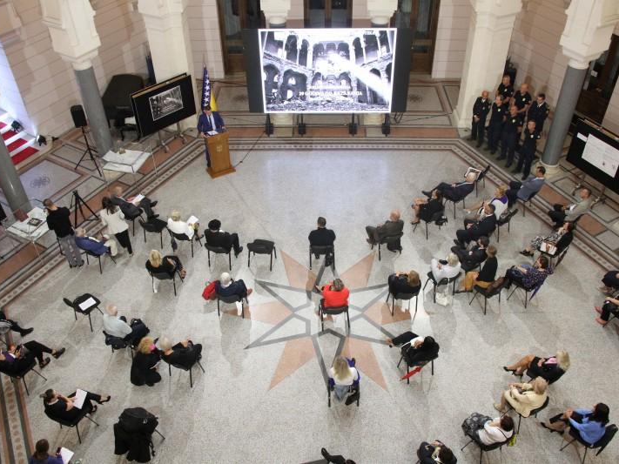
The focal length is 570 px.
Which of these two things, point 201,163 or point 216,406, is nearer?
point 216,406

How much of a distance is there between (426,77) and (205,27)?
616 centimetres

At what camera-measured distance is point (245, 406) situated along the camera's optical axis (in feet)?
26.7

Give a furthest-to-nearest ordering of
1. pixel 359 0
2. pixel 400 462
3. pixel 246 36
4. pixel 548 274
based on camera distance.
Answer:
pixel 359 0
pixel 246 36
pixel 548 274
pixel 400 462

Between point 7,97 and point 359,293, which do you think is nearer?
point 359,293

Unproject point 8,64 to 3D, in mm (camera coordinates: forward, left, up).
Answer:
(11963, 6254, 3470)

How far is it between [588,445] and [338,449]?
3140 mm

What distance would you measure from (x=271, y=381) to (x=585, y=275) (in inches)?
227

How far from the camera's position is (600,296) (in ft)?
31.4

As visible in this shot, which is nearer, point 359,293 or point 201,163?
point 359,293

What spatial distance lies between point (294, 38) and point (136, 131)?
461 centimetres

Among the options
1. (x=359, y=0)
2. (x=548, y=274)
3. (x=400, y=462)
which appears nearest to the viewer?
(x=400, y=462)

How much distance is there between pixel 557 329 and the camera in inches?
358

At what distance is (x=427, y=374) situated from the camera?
8.47 metres

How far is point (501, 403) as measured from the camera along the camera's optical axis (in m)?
7.90

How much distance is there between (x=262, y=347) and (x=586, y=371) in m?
4.85

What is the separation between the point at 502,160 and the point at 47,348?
9.82 m

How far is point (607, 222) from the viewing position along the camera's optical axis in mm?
11032

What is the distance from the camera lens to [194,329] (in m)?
9.20

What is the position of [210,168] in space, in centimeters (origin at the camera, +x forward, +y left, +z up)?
(1257, 217, 139)

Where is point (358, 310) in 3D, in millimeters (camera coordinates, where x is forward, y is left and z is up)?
(9426, -800, -1286)

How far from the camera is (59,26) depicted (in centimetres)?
1078

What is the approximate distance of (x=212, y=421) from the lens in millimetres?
7960
